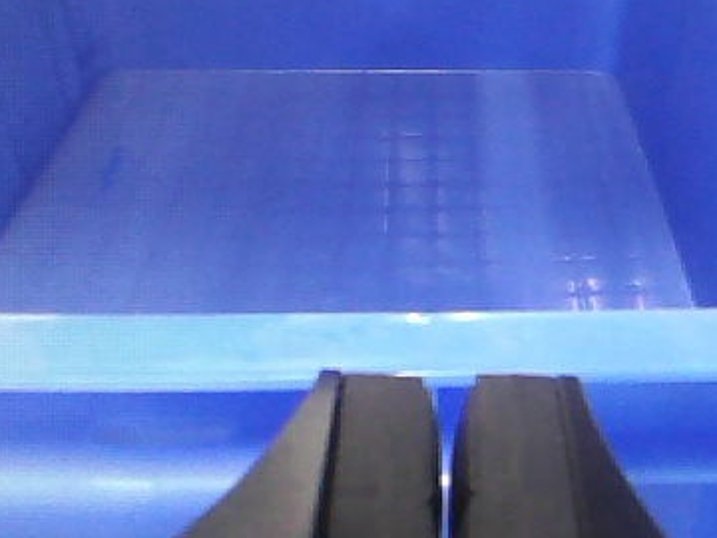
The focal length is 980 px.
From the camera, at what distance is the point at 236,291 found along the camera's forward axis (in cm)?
39.9

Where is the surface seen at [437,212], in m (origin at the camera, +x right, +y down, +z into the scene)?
(0.035, -0.026, 0.439)

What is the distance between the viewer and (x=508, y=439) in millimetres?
102

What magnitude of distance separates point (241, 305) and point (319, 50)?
19.1 centimetres

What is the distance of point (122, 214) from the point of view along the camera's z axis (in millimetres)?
445

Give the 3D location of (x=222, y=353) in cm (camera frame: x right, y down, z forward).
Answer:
(-1.9, 1.2, 13.7)

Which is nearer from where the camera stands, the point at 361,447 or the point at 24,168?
the point at 361,447

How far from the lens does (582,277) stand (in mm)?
397

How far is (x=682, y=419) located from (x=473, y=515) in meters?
0.072

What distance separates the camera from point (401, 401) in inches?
4.38

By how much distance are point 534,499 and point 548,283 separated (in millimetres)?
312

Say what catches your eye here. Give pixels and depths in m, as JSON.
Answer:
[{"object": "empty blue crate", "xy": [339, 186], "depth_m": 0.460}]

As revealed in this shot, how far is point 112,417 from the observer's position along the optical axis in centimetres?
14.8

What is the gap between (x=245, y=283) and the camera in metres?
0.403

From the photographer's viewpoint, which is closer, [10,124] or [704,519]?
[704,519]

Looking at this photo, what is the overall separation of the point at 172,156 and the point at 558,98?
7.90 inches

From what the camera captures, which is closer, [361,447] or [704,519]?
[361,447]

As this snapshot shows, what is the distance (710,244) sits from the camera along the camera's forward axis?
360 millimetres
